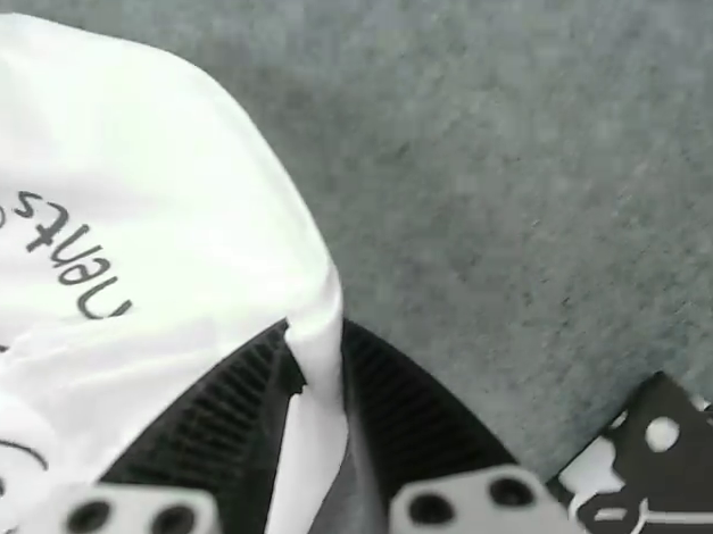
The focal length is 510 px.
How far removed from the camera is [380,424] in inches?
3.80

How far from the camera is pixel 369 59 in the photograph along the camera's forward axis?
0.525 ft

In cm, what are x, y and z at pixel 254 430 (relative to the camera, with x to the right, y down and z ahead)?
(-1.8, 2.9, 9.3)

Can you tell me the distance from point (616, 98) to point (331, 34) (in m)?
0.095

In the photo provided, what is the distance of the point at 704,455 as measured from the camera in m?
0.187

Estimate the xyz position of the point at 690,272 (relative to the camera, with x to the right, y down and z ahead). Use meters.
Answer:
(0.120, 0.002, 0.188)

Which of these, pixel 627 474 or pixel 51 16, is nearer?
pixel 51 16

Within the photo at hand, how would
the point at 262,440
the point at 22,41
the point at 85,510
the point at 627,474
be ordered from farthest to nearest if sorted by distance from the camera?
the point at 627,474, the point at 22,41, the point at 262,440, the point at 85,510

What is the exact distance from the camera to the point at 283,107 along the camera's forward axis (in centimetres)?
16.1

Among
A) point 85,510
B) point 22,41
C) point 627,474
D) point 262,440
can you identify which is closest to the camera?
point 85,510

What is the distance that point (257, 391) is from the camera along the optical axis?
0.102 m

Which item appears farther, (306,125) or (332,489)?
(332,489)

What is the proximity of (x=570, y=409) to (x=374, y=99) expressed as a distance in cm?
13.6

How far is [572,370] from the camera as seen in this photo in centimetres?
19.4

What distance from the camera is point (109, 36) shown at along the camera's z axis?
0.493 feet

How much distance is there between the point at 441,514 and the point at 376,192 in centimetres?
11.3

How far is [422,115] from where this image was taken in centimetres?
16.6

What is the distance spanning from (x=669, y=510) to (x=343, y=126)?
181mm

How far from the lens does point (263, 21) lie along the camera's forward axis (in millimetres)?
154

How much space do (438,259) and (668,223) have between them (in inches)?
3.22

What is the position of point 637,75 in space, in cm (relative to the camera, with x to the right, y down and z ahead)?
(9.1, -6.2, 16.9)

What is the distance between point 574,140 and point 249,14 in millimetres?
111
